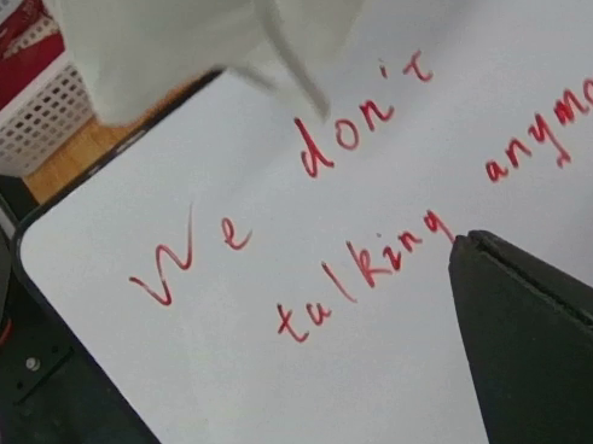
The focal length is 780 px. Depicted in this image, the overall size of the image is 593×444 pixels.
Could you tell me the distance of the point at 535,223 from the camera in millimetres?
417

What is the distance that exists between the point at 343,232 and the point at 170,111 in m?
0.111

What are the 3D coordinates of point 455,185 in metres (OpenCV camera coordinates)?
(0.082, -0.020, 0.414)

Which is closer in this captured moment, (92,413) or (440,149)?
(440,149)

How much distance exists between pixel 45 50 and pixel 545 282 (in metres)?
0.691

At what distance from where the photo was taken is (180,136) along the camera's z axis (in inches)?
16.00

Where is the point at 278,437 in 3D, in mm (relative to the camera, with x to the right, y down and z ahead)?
(-11, 115, 430)

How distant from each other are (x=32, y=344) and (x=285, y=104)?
33.9cm

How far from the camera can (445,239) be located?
0.417m

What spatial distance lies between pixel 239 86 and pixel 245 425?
0.597ft

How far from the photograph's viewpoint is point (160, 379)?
42.4cm

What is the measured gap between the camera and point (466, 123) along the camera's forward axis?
0.409 m

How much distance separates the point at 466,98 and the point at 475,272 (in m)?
0.287

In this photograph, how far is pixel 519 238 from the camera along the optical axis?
418 mm

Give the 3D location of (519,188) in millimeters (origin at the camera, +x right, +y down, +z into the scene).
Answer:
(115, -18, 415)

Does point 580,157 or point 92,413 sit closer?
point 580,157

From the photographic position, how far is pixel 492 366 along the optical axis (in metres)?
0.129

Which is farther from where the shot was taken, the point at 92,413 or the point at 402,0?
the point at 92,413

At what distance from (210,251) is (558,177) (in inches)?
7.27

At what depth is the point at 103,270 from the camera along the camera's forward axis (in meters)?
0.415

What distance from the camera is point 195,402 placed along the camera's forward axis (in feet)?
1.399
